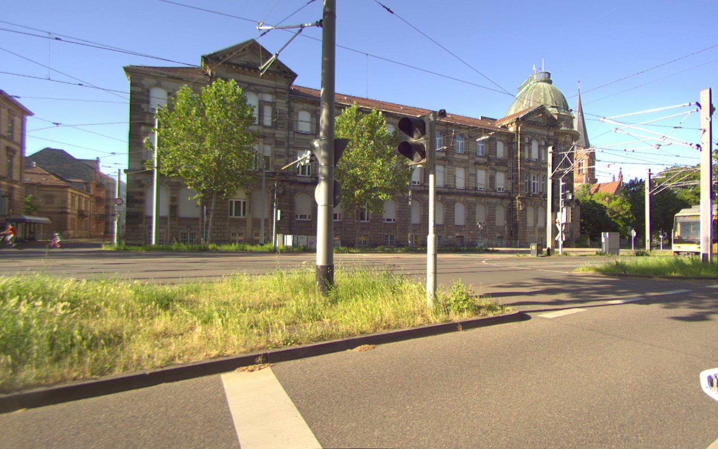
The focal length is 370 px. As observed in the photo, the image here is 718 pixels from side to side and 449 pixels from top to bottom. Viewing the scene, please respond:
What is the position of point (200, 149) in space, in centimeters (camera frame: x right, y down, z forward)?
(-1298, -602, 2967)

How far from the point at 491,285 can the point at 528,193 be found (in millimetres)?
46919

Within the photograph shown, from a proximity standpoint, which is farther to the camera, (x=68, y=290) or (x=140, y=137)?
(x=140, y=137)

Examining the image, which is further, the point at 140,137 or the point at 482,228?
the point at 482,228

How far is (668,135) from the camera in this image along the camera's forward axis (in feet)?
54.8

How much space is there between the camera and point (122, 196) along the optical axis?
3020 cm

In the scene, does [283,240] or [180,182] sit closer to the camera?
[283,240]

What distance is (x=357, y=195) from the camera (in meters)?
30.8

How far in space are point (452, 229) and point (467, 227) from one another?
7.68 ft

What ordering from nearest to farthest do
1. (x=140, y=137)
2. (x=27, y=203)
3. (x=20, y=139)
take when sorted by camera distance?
1. (x=140, y=137)
2. (x=20, y=139)
3. (x=27, y=203)

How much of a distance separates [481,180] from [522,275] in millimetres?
40503

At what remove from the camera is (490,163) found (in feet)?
165

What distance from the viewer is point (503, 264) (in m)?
14.8

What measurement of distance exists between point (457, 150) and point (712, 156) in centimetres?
3118

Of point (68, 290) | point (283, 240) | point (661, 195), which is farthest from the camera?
point (661, 195)

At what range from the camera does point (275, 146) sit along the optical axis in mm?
37231

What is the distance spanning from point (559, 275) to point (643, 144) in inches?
462

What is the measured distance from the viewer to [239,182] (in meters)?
35.7

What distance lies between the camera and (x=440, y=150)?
47.1 metres

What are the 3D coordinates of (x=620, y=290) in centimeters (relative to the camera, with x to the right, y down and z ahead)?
(659, 154, 937)

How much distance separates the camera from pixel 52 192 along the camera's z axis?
65.0 m

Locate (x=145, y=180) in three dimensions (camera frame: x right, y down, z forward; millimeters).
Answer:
(-19527, -4050, 33249)

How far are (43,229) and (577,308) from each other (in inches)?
2769
